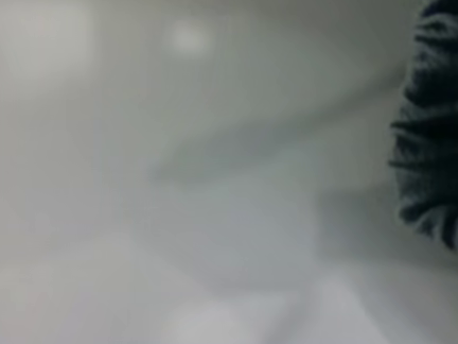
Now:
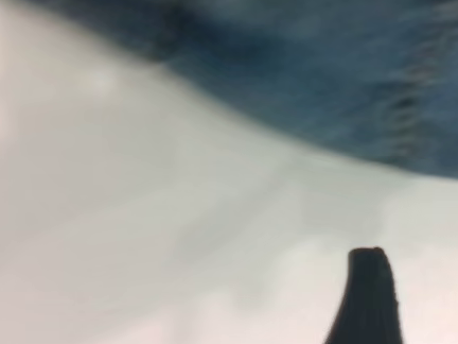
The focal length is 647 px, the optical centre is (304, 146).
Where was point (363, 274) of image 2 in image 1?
on the gripper
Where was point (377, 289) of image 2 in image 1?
on the gripper
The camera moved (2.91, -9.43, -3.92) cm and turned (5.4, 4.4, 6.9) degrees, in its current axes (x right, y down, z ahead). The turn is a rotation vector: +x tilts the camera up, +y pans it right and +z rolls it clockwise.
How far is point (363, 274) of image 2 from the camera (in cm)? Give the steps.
Same point in image 1: it moves with the camera, so can't triangulate
Estimated depth: about 11.7 cm
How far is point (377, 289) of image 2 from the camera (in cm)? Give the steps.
Same point in image 1: it moves with the camera, so can't triangulate
Estimated depth: about 11.1 cm
